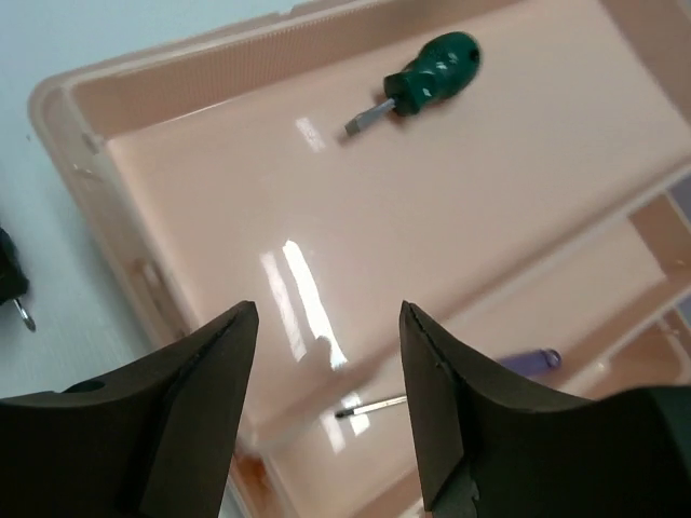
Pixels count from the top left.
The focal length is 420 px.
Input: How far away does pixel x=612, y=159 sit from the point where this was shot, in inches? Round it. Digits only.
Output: 11
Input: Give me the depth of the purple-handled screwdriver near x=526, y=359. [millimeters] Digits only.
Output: 307
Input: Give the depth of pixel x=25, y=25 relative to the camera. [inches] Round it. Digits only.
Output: 17
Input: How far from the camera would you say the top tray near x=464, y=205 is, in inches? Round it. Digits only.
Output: 10
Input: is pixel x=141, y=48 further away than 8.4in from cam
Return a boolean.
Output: True
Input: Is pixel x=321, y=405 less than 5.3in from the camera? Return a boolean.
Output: False
